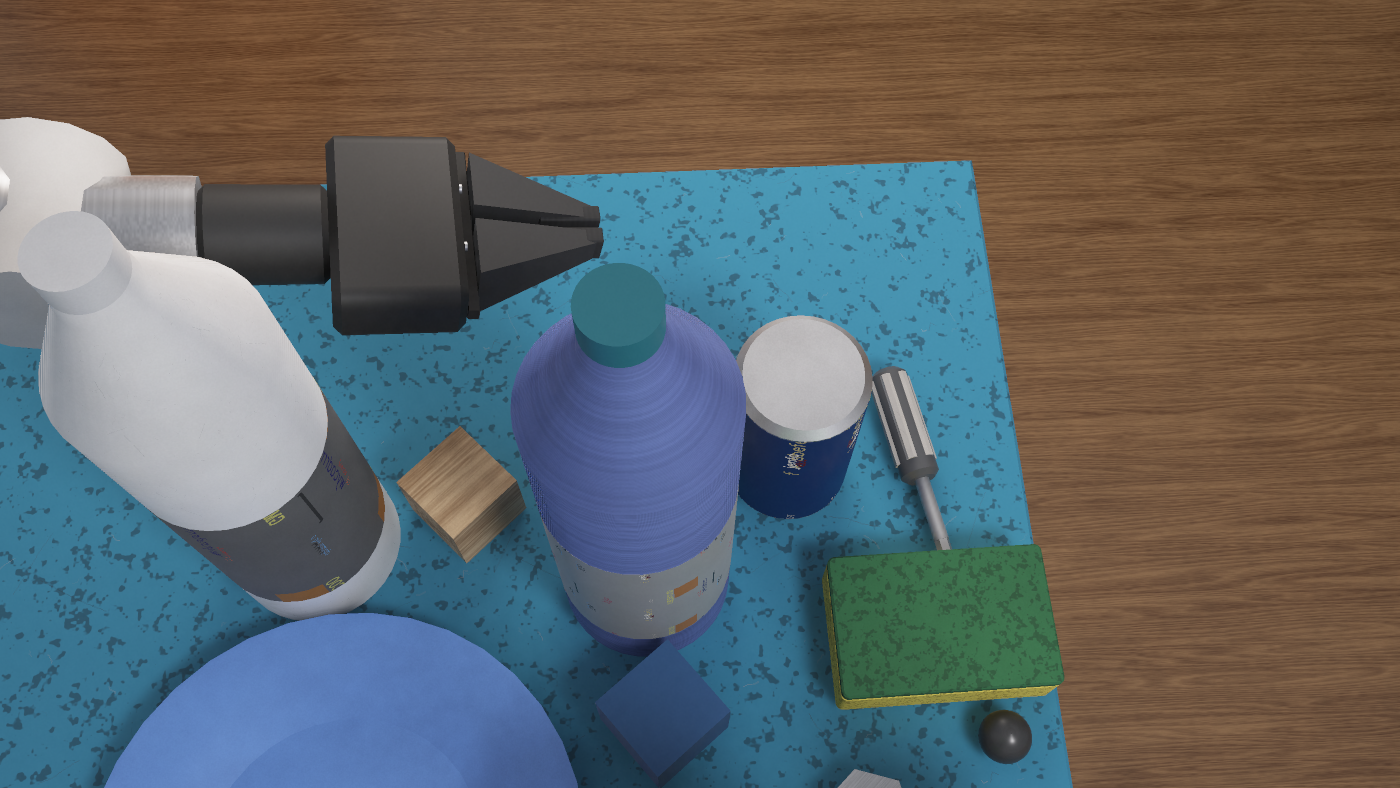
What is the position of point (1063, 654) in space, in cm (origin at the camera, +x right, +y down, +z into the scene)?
(42.3, 30.3, 149.4)

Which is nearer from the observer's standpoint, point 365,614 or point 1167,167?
point 365,614

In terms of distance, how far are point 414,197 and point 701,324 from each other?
0.211 m

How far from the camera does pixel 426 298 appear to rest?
60.4 centimetres

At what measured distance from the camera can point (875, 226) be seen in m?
0.781

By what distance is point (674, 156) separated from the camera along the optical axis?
1770 mm

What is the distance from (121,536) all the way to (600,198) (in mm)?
333

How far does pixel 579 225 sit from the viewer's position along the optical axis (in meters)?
0.657

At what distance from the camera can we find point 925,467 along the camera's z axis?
69.4 centimetres

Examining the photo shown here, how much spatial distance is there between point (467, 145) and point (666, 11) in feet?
1.181

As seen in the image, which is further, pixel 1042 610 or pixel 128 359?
pixel 1042 610

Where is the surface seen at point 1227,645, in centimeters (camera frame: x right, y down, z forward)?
(61.6, 29.4, 150.0)

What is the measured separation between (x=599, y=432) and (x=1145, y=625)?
1235mm

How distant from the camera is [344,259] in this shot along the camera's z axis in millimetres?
601

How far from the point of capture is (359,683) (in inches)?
25.86

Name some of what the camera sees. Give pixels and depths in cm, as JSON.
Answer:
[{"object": "screwdriver", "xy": [909, 442], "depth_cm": 69.9}, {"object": "ball", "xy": [1005, 736], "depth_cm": 63.3}]

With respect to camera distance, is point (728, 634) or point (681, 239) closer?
point (728, 634)

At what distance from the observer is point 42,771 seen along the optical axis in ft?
2.124
